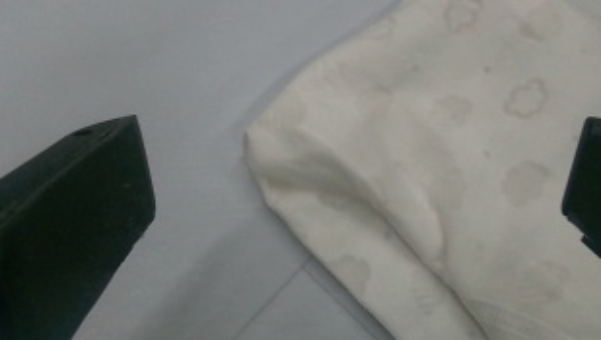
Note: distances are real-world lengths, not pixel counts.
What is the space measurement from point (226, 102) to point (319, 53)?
0.149ft

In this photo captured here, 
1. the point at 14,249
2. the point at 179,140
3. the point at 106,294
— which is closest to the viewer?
the point at 14,249

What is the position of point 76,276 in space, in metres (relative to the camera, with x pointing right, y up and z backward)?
(-0.035, -0.017, -0.069)

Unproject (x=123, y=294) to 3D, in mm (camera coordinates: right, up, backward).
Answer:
(-57, -40, -141)

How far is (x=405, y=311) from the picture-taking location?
0.14 m

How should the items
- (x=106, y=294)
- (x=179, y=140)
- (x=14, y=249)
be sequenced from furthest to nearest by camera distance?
1. (x=179, y=140)
2. (x=106, y=294)
3. (x=14, y=249)

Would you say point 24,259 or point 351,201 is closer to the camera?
point 24,259

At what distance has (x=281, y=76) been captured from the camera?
0.17m

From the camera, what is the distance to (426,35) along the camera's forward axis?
170 millimetres

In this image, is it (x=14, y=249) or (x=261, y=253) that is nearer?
(x=14, y=249)

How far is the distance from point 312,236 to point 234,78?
0.235 ft

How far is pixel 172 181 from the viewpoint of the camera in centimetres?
15.6

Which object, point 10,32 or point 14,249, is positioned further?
point 10,32

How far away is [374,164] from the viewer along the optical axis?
15.7 cm

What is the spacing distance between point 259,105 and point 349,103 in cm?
3.5

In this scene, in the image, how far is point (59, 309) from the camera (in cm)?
6.6

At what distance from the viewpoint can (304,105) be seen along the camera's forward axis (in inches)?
6.05

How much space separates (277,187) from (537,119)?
0.349 ft

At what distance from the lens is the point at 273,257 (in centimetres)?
15.0

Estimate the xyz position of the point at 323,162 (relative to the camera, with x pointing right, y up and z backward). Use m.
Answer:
(0.009, 0.003, -0.151)

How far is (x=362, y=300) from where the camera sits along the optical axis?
14.3cm

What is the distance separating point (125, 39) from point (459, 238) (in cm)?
15.3
